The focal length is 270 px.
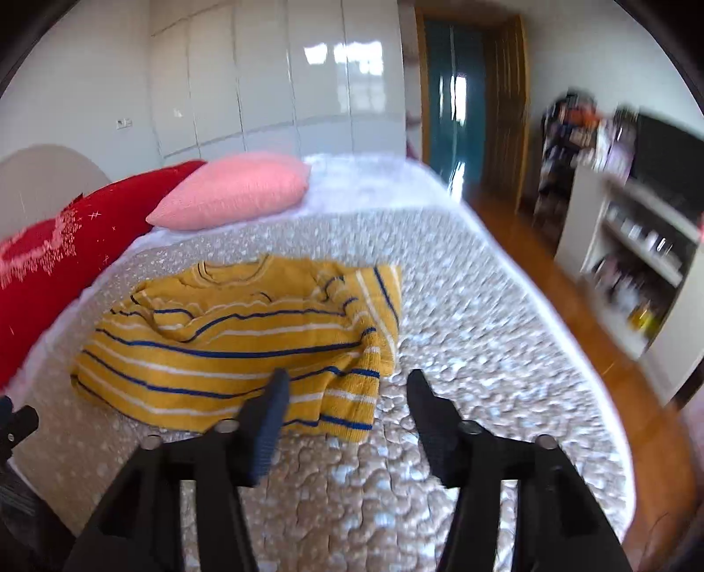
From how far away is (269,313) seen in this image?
232 mm

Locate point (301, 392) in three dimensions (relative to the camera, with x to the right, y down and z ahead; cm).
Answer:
(-3.3, 6.4, 18.8)

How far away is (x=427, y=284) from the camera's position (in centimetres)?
34.1

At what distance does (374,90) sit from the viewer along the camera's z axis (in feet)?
5.192

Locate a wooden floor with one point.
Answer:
(585,308)

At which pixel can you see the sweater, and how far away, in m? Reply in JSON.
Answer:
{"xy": [229, 348], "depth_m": 0.206}

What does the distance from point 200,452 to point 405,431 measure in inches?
6.66

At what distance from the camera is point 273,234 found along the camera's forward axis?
0.516m

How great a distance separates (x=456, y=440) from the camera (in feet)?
0.227

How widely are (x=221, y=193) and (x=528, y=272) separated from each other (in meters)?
1.525

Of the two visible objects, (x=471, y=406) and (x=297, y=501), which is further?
(x=471, y=406)

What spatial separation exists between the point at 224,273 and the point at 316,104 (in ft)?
6.267

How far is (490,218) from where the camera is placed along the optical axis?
1.897 meters

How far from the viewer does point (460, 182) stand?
280.4cm

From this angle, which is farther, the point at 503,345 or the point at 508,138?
the point at 508,138

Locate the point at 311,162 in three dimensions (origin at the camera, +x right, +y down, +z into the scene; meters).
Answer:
(-0.163, -0.654, 1.126)

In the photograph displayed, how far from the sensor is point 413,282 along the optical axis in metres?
0.347

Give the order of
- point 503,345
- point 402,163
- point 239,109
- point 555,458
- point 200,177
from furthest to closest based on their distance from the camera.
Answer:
point 239,109 → point 402,163 → point 200,177 → point 503,345 → point 555,458

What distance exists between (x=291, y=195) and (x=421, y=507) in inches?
22.73
